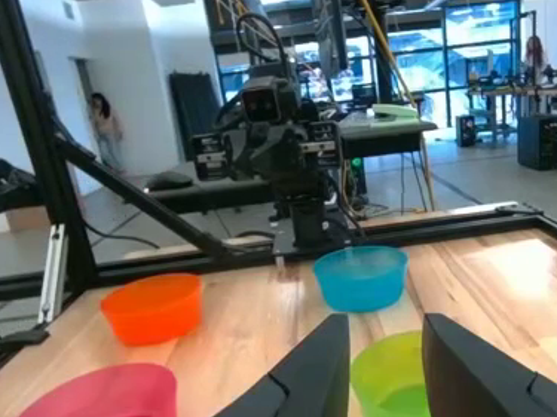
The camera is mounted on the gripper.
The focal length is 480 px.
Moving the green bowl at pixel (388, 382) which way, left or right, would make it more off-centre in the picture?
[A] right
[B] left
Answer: [A] right
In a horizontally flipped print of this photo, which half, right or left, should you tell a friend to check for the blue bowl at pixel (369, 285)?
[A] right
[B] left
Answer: [B] left
